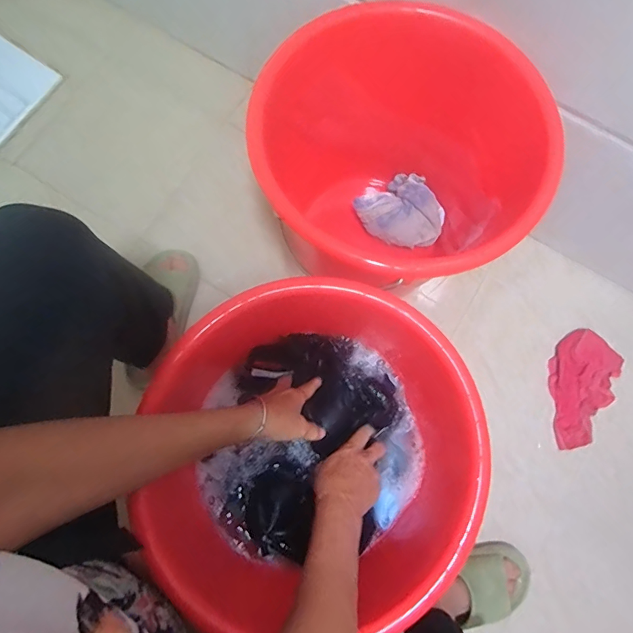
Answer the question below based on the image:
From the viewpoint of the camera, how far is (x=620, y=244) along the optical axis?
0.682 metres

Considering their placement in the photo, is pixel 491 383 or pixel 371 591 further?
pixel 491 383

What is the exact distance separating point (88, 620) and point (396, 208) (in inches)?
26.79

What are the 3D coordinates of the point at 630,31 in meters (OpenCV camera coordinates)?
(0.332, -0.301, 0.462)

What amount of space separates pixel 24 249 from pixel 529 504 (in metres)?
0.819

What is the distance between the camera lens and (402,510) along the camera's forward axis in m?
0.559

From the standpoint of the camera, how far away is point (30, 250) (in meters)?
0.380

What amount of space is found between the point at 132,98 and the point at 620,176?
905 mm

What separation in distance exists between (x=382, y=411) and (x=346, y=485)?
0.393 feet

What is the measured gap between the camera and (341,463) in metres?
0.527

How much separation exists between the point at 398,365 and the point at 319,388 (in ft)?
0.408

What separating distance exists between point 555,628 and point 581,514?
199mm

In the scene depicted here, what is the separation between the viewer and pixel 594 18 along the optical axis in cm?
47.0

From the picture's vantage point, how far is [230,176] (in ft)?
2.777

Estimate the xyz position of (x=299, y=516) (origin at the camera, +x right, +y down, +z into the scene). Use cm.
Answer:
(-2.1, 24.6, 54.1)

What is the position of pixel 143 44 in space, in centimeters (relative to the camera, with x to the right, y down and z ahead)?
(-36.0, -56.6, 91.0)

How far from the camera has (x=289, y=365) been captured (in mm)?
600

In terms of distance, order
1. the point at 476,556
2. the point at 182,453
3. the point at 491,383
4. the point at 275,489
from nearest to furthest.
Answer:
the point at 182,453
the point at 275,489
the point at 476,556
the point at 491,383

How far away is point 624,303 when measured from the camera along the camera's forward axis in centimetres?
82.9

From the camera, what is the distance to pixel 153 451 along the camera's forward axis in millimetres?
366

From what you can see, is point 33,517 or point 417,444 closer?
point 33,517

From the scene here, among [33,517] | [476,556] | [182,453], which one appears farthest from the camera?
[476,556]

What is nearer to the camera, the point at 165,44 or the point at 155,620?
the point at 155,620
